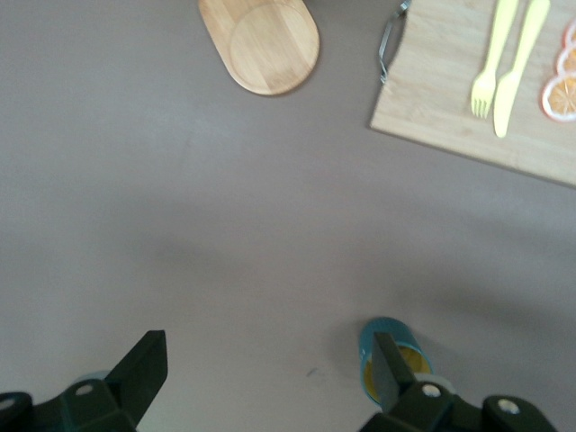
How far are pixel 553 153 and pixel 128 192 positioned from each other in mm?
594

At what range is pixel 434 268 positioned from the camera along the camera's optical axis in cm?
48.0

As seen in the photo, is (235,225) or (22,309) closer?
(235,225)

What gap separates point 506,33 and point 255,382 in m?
0.58

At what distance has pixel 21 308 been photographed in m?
0.57

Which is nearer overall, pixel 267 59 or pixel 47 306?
pixel 267 59

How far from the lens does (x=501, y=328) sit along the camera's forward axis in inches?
18.54

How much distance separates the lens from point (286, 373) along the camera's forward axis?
1.690 ft

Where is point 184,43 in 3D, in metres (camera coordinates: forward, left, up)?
(0.516, 0.158, 0.262)

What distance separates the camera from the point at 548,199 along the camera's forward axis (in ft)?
1.50

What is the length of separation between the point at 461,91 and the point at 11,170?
693 mm

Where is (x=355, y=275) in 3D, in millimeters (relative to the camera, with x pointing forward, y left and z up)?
(495, -92, -79)

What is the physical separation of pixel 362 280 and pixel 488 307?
0.17 meters

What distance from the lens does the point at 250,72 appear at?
1.620ft

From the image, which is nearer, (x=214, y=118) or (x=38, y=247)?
(x=214, y=118)

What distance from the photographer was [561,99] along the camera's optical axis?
42.9cm

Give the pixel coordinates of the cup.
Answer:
(413,359)

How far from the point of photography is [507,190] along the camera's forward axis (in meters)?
0.46
